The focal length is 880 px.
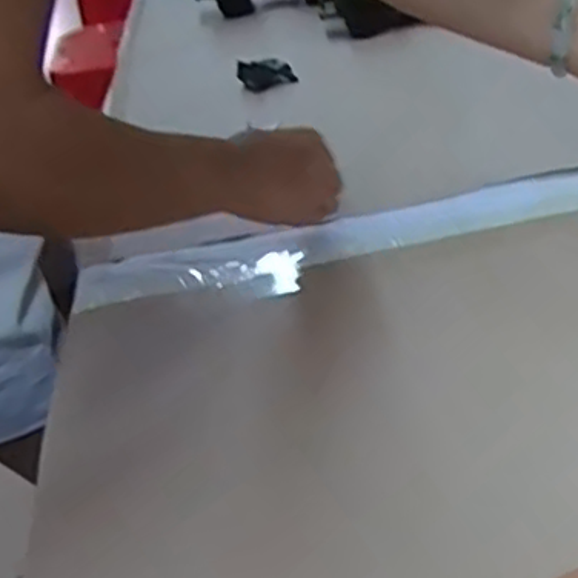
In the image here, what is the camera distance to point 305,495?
0.554 metres

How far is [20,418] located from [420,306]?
0.327m

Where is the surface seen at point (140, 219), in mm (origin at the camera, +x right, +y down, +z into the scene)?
(-79, -38, 486)

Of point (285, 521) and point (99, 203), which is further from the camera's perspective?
point (285, 521)

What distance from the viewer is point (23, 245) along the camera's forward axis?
0.704 metres

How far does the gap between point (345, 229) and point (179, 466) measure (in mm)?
243

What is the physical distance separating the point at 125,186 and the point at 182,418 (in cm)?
18.0

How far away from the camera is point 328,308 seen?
0.602 m

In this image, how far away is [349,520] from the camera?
1.790 ft

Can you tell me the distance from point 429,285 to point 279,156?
0.137 metres

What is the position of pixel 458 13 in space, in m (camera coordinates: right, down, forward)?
(0.127, -0.206, 0.653)

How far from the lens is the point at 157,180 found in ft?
1.561

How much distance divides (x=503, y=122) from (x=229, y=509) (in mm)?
497

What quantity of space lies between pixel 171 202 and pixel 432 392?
205mm

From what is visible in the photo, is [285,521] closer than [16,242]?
Yes

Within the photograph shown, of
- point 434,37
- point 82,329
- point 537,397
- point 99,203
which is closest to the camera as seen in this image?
point 99,203

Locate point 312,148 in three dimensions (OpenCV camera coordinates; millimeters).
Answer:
(16, -92, 577)

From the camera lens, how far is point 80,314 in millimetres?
685

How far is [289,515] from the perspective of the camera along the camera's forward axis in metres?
0.553

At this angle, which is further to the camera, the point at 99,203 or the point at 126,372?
the point at 126,372

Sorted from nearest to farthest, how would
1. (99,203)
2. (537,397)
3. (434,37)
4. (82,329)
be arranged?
(99,203), (537,397), (82,329), (434,37)

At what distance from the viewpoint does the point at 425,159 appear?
0.875 meters

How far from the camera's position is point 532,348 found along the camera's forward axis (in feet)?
1.861
